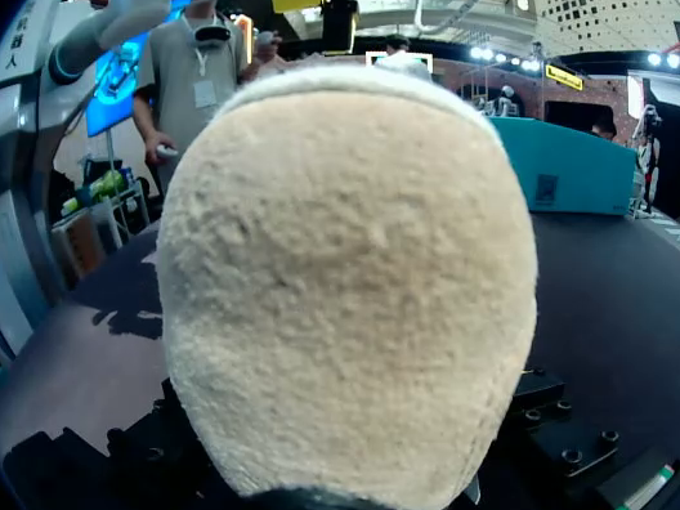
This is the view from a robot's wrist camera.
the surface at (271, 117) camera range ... 42mm
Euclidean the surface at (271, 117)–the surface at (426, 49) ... 7012mm
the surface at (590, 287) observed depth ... 162mm
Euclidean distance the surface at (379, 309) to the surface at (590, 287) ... 246mm
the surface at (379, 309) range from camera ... 43mm
